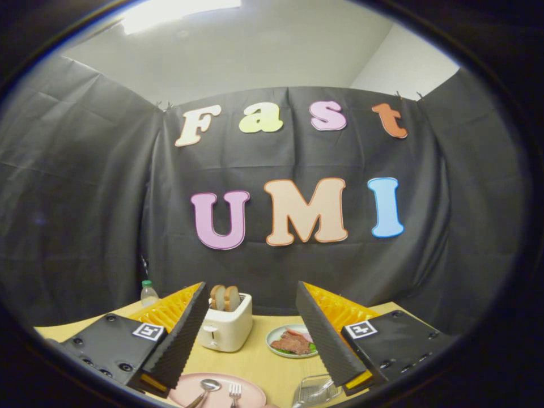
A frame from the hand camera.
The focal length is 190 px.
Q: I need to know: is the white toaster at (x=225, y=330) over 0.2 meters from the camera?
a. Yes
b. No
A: a
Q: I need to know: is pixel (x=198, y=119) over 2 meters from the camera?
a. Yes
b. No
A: b
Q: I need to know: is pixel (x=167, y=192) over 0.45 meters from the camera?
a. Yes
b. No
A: a
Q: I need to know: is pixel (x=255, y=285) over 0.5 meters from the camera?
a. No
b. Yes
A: b
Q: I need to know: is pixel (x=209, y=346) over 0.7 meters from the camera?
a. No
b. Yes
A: a
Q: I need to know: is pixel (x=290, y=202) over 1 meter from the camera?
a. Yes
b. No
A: b
